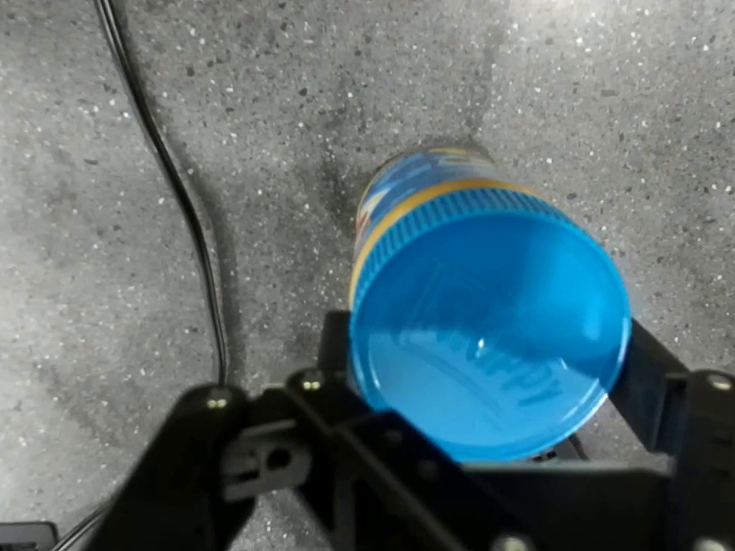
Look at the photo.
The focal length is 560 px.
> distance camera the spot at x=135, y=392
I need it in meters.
Around 0.294 meters.
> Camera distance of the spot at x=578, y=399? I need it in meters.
Around 0.152 meters.
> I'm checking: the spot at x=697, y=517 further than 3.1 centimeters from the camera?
Yes.
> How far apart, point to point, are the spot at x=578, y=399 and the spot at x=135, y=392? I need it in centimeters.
Around 23.0 centimeters.
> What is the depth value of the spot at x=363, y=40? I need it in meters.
Around 0.240 meters.
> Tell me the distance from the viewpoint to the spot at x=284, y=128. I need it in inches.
Around 9.9 inches.
